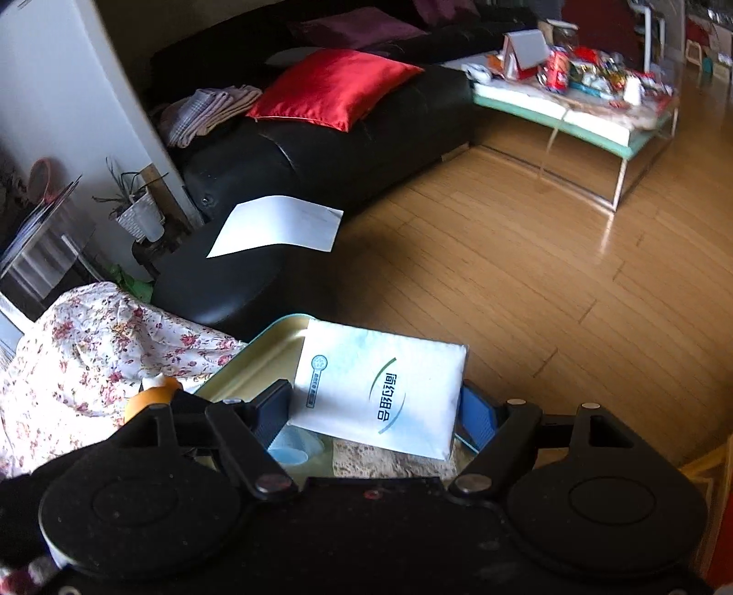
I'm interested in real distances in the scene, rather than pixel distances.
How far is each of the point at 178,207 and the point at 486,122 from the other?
1.21m

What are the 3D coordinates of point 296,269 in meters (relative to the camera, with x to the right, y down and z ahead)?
(-0.134, -0.057, 0.586)

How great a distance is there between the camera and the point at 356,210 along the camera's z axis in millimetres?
1042

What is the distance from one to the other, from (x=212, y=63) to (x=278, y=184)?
51.64 inches

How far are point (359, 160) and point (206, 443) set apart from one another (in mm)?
892

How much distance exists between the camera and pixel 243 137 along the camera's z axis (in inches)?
32.94

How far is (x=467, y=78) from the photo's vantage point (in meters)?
0.95

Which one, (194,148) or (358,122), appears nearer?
(358,122)

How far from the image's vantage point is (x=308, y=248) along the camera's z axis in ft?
1.97

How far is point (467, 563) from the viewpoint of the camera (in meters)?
0.04

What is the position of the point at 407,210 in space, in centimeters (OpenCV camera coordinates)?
(10.1, -27.3, 99.7)

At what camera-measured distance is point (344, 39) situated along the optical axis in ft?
4.70

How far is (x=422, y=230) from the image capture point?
36.51 inches

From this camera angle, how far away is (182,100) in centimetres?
99.2

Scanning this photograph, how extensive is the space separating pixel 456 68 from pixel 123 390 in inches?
49.15

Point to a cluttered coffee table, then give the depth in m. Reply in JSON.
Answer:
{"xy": [573, 105], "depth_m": 0.721}

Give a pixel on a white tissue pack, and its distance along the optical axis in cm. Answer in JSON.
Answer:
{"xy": [380, 385], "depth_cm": 12.5}

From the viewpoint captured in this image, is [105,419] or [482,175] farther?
[482,175]

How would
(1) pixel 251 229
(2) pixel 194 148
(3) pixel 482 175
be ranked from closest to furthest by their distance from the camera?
1. (1) pixel 251 229
2. (2) pixel 194 148
3. (3) pixel 482 175
